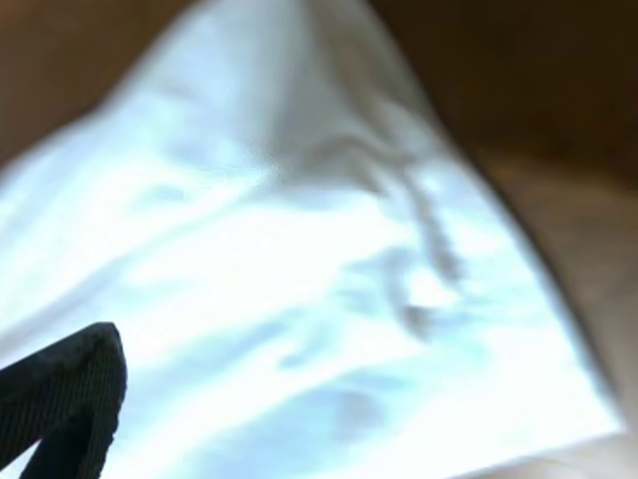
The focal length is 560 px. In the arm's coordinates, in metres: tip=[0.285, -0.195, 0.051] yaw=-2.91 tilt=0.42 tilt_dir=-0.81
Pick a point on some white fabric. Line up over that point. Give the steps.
White fabric: at (256, 218)
Where the gripper would land: (449, 278)
Gap right in the image ≈ -0.058 m
Gap up in the image ≈ 0.014 m
Image right, in the arm's axes = (cos(yaw), sin(yaw)) = (cos(-2.91), sin(-2.91)) = (-0.973, -0.230)
Image up, in the arm's axes = (-sin(yaw), cos(yaw)) = (0.230, -0.973)
Move = gap right * image right + gap up * image up = -0.058 * (-0.973, -0.230) + 0.014 * (0.230, -0.973) = (0.060, 0.000) m
Goal = tip + move = (0.285, -0.195) + (0.060, 0.000) = (0.345, -0.195) m
Length of the move = sqrt(0.060^2 + 0.000^2) = 0.060 m
Lined up to begin with (within 0.02 m)? 0.060 >= 0.02, so no
